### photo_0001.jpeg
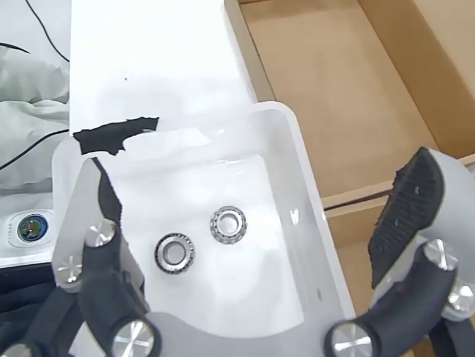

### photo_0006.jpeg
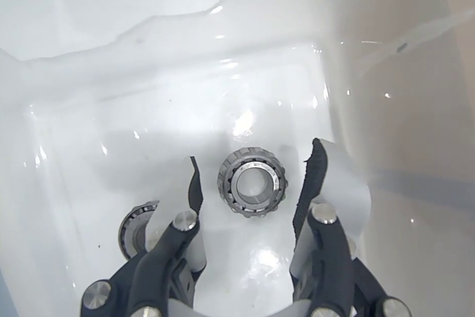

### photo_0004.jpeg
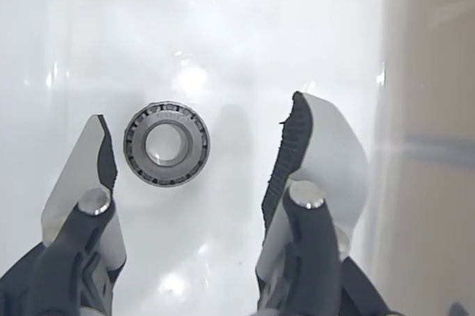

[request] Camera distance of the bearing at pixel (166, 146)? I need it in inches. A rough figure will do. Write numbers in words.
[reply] six inches
